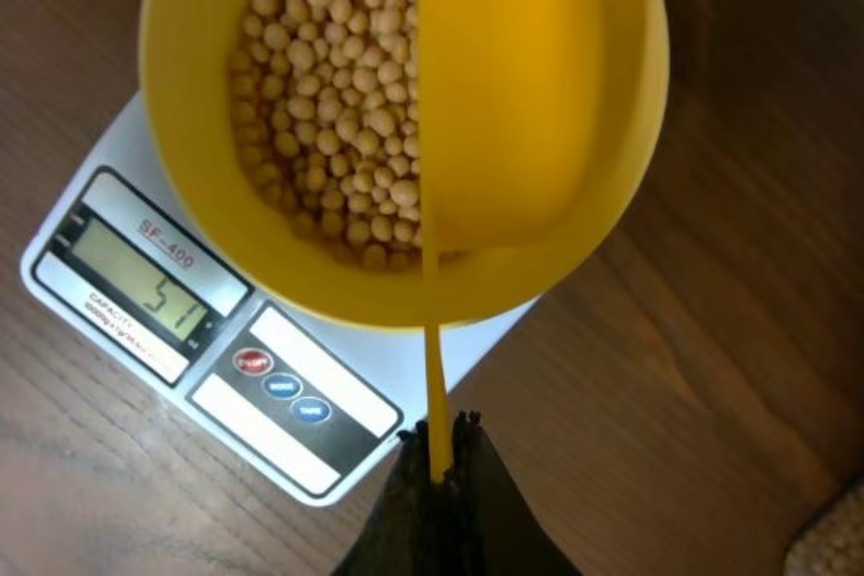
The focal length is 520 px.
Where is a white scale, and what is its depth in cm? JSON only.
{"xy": [301, 386], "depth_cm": 19.6}
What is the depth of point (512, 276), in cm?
13.3
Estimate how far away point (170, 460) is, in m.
0.222
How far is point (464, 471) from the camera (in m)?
0.075
